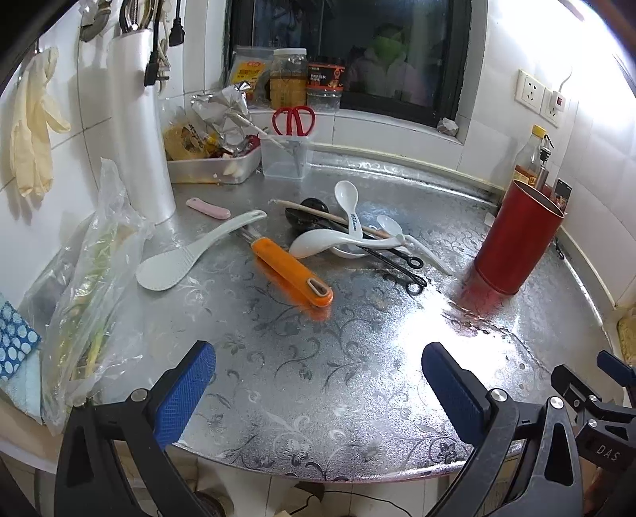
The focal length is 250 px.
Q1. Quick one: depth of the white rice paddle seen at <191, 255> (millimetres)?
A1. 274

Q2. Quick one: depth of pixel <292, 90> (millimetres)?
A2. 406

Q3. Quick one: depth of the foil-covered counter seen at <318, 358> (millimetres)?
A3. 201

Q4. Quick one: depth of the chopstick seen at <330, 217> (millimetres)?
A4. 329

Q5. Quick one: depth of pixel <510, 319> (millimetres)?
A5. 239

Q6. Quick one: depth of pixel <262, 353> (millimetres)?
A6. 200

